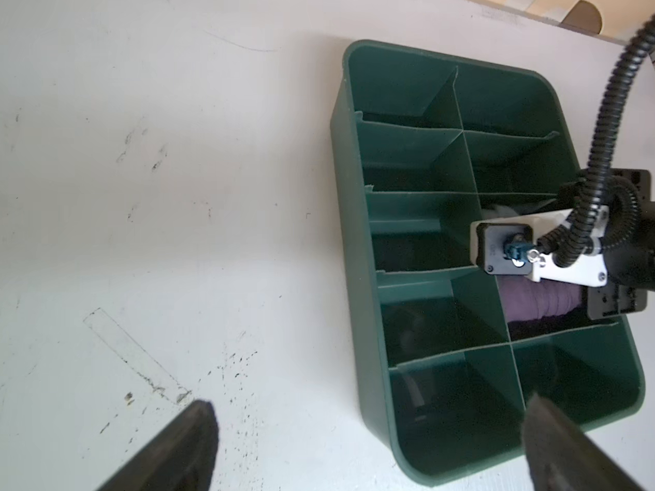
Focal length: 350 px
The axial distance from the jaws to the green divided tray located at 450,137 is 266 millimetres.
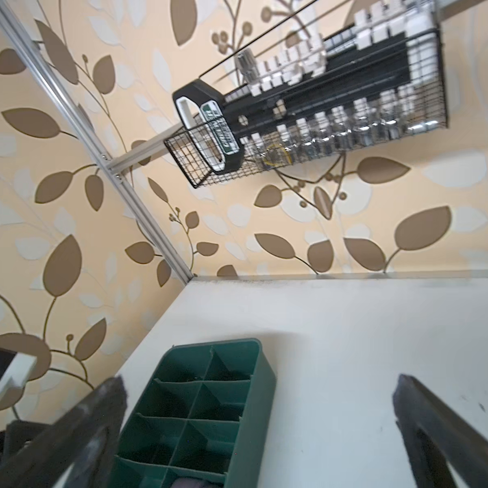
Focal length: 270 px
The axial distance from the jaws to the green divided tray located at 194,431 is 201 millimetres.
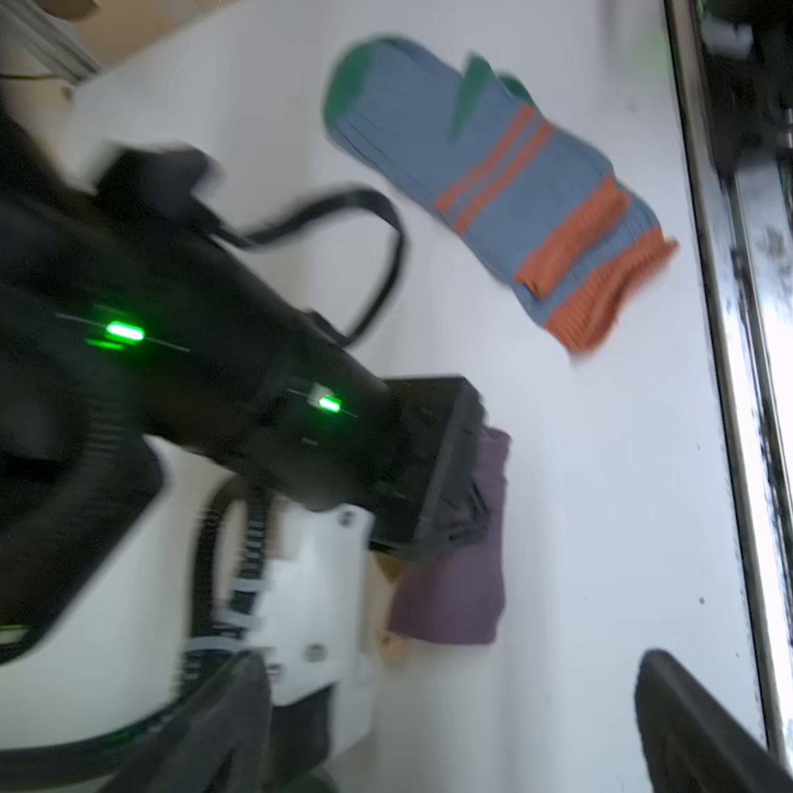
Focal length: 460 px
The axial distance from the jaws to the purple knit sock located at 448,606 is 113 millimetres.
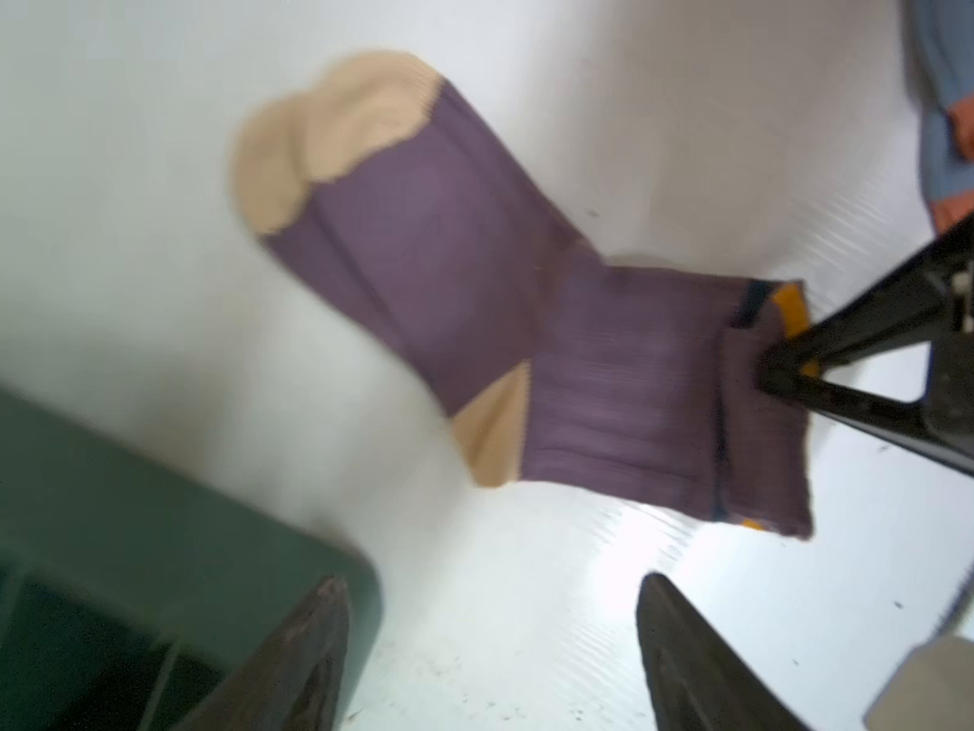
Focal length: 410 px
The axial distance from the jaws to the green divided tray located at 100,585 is 17 millimetres.
